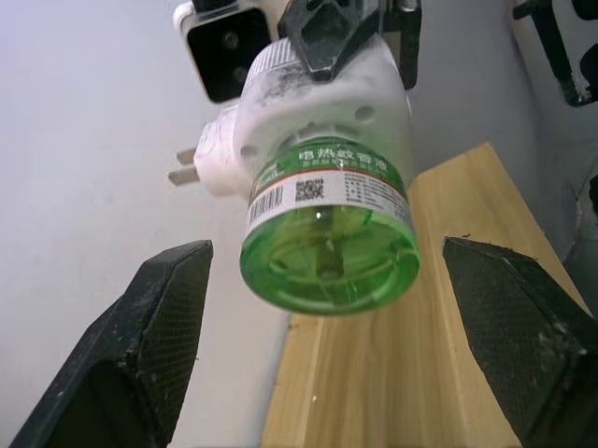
From the viewpoint, the spot at x=145, y=222 is farther than the spot at x=513, y=397 by approximately 32.4 cm.
Seen from the camera, the spot at x=288, y=289 lies at a depth of 9.8 cm.
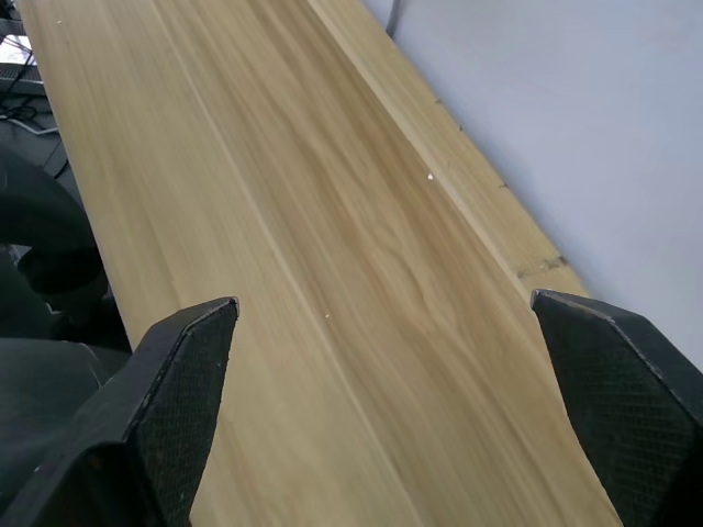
Seen from the camera, the spot at x=277, y=256 lies at a depth of 28.6 cm.
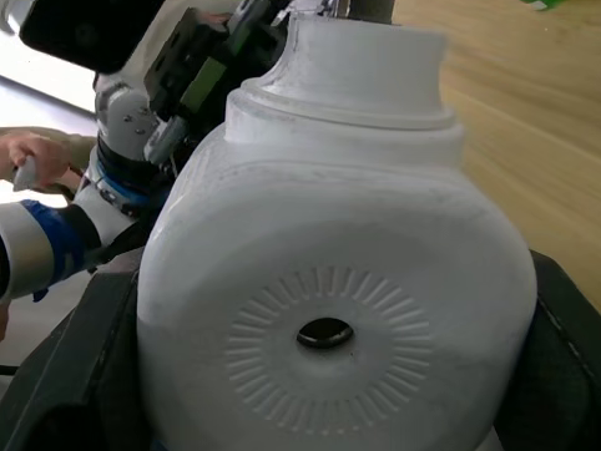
Seen from the camera, the spot at x=287, y=297 lies at a depth of 6.8 cm.
